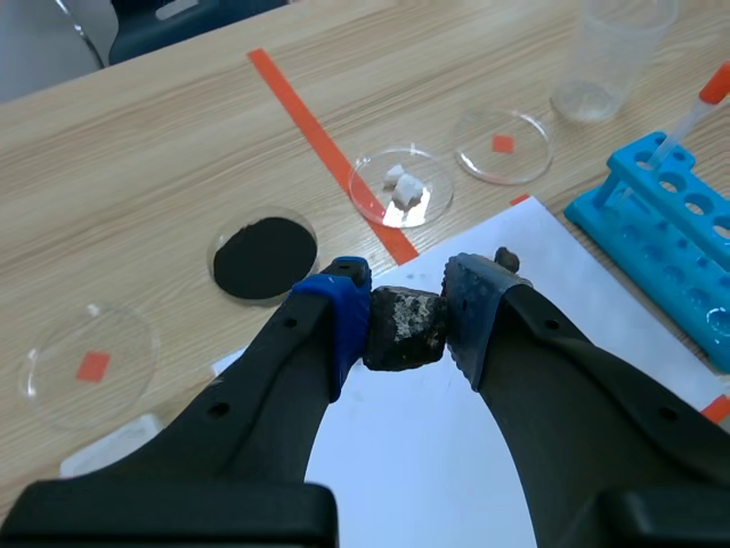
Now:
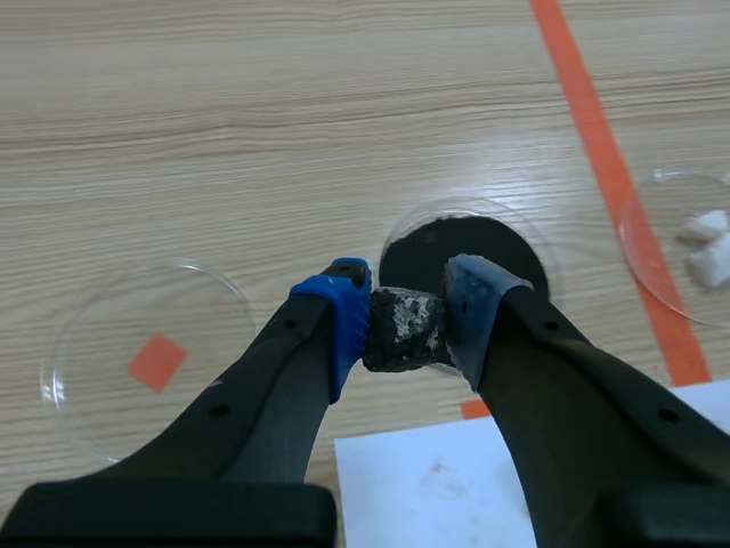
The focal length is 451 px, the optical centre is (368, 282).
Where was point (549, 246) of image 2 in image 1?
[311, 219]
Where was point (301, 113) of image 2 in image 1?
[142, 200]
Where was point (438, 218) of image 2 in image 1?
[241, 228]
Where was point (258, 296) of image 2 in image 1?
[144, 309]
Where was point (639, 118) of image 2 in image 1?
[349, 130]
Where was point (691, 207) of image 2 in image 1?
[389, 168]
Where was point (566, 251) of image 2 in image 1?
[321, 218]
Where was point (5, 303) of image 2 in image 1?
out of view
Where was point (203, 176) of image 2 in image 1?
[91, 257]
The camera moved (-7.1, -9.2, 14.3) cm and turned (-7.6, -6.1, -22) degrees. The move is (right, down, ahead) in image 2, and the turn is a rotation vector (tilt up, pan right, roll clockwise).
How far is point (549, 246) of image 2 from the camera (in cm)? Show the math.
In image 1: (311, 219)
Lens distortion: small
Without the rotation = (311, 219) rotated by (7.6, 6.1, 22) degrees = (397, 150)
Parallax in x = 397 - 549 = -152 px
Pixels from centre = 397 - 368 = 29 px
Depth = (focal length × move right - pixels from centre × move ahead) / parallax = (451 × (-7.1) - 29 × 14.3) / (-152) = (-3202.1 - 414.7) / (-152) = -3616.8 / (-152) = 23.8 cm
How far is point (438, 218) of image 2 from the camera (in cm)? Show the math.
In image 1: (241, 228)
Lens distortion: small
Without the rotation = (241, 228) rotated by (7.6, 6.1, 22) degrees = (328, 134)
Parallax in x = 328 - 438 = -110 px
Pixels from centre = 328 - 368 = -40 px
Depth = (focal length × move right - pixels from centre × move ahead) / parallax = (451 × (-7.1) - (-40) × 14.3) / (-110) = (-3202.1 - (-572)) / (-110) = -2630.1 / (-110) = 23.9 cm
